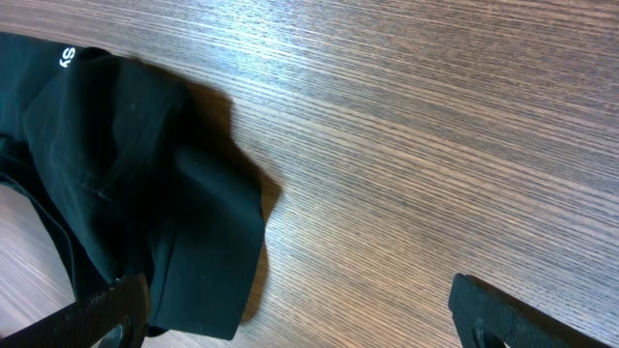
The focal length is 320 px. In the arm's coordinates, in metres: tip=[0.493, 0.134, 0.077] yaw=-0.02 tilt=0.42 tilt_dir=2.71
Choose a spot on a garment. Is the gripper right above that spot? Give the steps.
Garment: pixel (147, 206)
Where the gripper would land: (367, 200)
Gap right in the picture ≈ -0.140 m
Gap up in the picture ≈ -0.017 m
Picture right, in the arm's axes = (cos(yaw), sin(yaw)) = (cos(-0.02), sin(-0.02)) = (1.000, -0.020)
Picture up, in the arm's axes = (-sin(yaw), cos(yaw)) = (0.020, 1.000)
Move = gap right * picture right + gap up * picture up = -0.140 * (1.000, -0.020) + (-0.017) * (0.020, 1.000) = (-0.140, -0.014) m
New position = tip + move = (0.493, 0.134) + (-0.140, -0.014) = (0.353, 0.120) m
Length of the move = sqrt((-0.140)^2 + (-0.014)^2) = 0.141 m
Lined up (within 0.02 m)? 0.141 >= 0.02, so no
